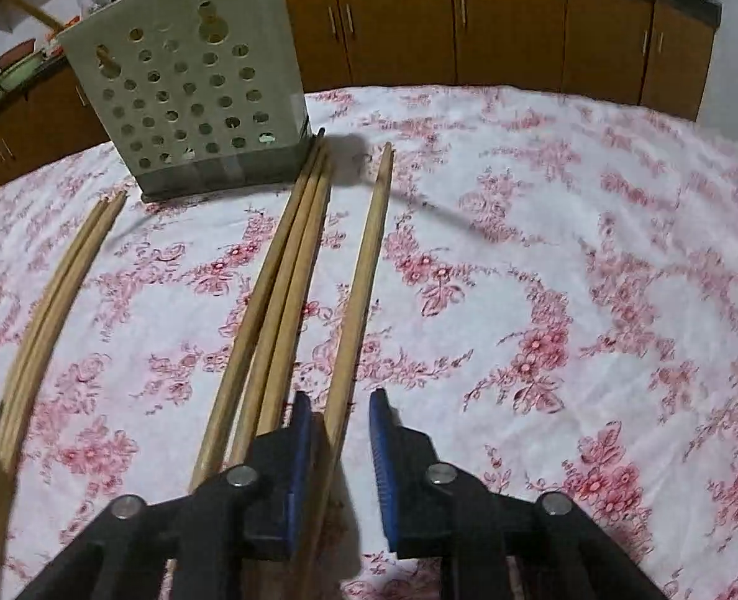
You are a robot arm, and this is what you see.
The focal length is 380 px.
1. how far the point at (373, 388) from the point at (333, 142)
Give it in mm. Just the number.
188
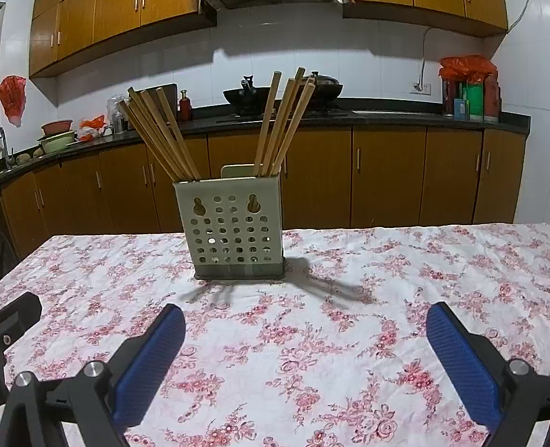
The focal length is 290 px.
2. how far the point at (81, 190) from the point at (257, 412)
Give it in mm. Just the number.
2011
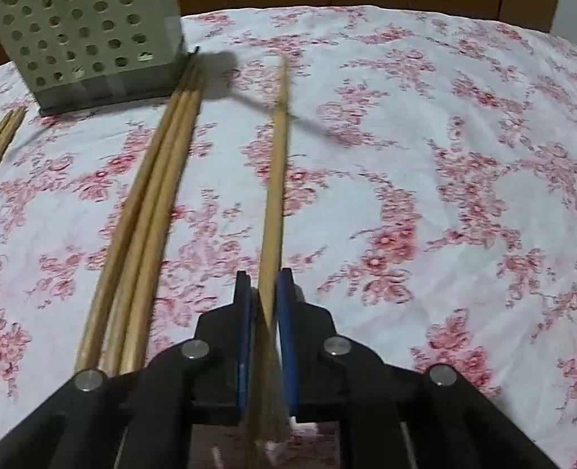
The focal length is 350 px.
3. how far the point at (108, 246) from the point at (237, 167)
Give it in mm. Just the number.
76
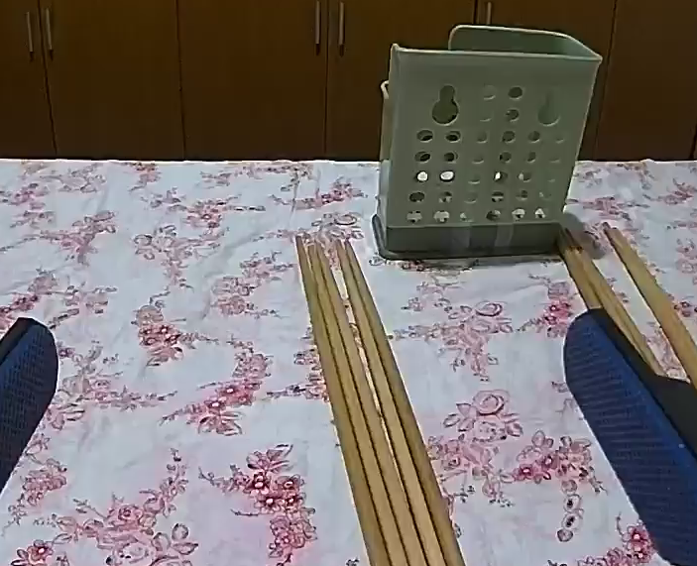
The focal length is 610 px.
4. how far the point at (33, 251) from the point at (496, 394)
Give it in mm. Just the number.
315
